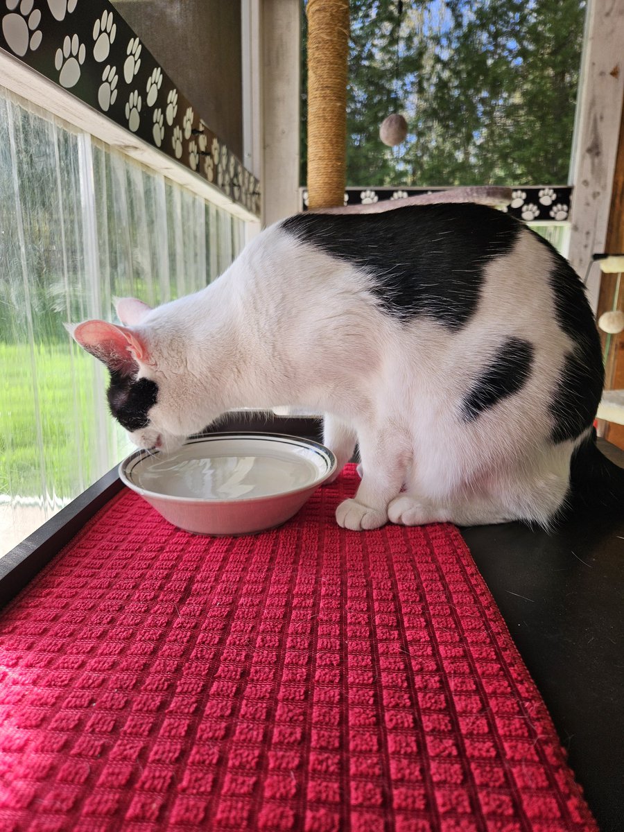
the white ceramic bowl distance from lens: 53.0 centimetres
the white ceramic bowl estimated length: 16.3 centimetres
